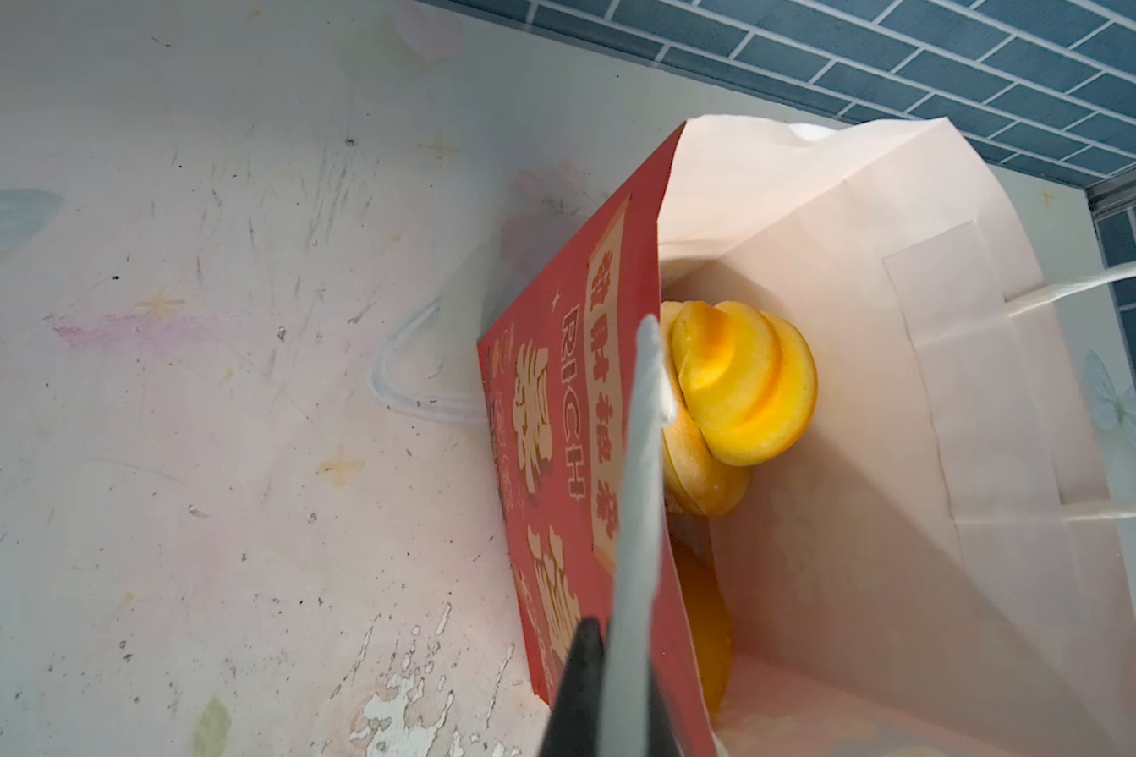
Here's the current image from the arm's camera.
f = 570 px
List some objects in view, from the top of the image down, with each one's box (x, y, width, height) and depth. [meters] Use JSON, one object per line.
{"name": "yellow bread-shaped toy", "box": [661, 302, 88, 214], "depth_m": 0.262}
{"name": "yellow bread-shaped toy", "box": [670, 302, 147, 165], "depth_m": 0.248}

